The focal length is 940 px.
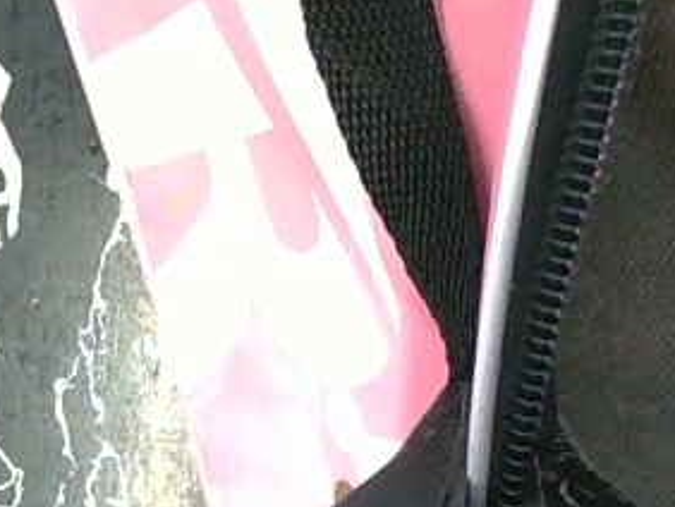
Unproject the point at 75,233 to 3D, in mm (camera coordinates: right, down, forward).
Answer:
(-68, -5, 264)

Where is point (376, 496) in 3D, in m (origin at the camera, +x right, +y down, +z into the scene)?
(0.004, 0.025, 0.097)

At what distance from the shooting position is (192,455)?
270 millimetres

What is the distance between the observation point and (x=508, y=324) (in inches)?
3.85

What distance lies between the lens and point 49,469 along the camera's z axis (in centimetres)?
27.4

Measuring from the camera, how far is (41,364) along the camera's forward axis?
270 millimetres

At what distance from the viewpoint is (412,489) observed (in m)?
0.098

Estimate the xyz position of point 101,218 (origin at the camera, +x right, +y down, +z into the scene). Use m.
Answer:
(-0.061, -0.009, 0.262)

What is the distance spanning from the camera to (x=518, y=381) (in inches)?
3.83

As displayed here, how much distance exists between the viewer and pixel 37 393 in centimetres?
27.1

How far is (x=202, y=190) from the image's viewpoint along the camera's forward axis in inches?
9.21

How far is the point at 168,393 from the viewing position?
10.55 inches
